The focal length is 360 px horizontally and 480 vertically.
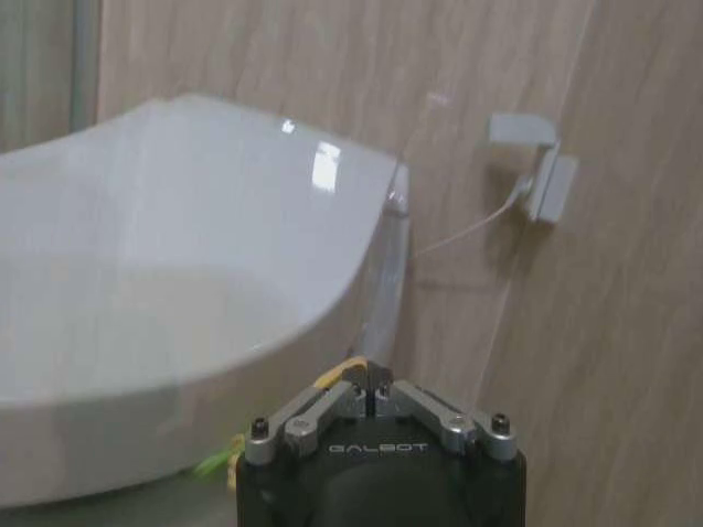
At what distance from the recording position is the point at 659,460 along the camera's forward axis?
1.057 feet

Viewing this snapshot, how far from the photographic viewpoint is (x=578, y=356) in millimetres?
486

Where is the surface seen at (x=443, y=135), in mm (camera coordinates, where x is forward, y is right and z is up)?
(787, 204, 214)

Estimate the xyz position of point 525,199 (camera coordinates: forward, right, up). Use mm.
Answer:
(698, 346, 96)

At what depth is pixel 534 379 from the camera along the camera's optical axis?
596mm

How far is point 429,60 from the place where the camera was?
76.9cm

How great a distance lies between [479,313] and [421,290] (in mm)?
137

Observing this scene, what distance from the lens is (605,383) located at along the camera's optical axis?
1.379 feet

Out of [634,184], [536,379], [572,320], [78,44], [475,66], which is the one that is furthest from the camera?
[78,44]

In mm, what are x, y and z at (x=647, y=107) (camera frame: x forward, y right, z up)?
(455, 385, 152)

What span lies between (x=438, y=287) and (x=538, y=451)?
34.4cm

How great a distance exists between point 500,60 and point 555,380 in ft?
1.656

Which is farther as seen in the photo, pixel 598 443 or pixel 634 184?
pixel 634 184

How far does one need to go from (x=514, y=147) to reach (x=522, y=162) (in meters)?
0.030

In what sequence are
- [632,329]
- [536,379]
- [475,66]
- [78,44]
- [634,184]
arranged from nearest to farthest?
[632,329]
[634,184]
[536,379]
[475,66]
[78,44]

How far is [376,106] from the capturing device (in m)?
0.800

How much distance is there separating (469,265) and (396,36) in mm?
409

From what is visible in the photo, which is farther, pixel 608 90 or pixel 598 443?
pixel 608 90

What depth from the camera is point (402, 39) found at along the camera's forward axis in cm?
77.1

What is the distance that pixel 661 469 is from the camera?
31.7cm

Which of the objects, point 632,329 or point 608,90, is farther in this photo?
point 608,90

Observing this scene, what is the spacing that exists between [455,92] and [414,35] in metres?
0.126

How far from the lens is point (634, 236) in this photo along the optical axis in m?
0.427
